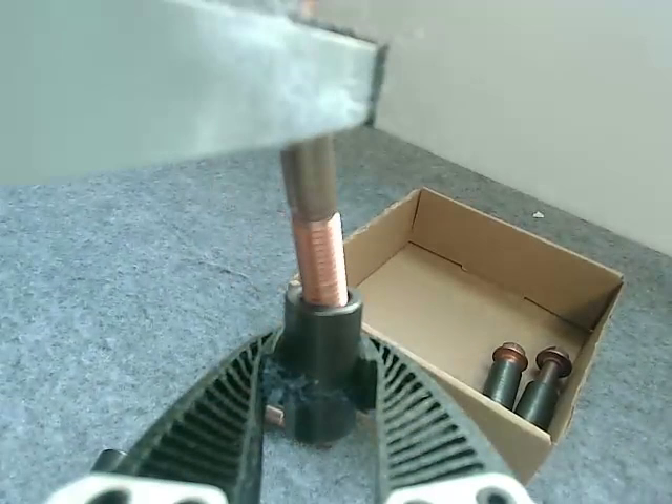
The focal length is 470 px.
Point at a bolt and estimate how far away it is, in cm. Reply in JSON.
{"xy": [509, 361], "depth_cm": 28.0}
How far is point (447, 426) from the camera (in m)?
0.090
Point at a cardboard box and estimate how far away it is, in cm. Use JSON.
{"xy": [456, 282], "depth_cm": 36.0}
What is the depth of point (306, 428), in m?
0.113
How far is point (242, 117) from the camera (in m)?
0.065
